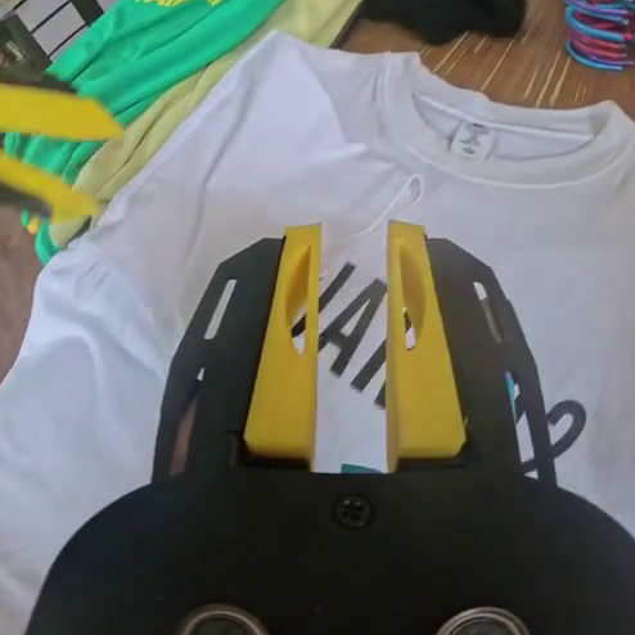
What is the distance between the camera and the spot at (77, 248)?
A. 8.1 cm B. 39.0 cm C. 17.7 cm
B.
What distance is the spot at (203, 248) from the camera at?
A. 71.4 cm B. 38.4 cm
B.
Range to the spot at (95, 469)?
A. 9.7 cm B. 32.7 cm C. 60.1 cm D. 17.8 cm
B.
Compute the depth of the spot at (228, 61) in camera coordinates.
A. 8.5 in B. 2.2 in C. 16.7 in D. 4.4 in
C.
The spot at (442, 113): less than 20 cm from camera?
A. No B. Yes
A.
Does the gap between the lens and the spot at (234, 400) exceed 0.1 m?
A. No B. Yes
A.
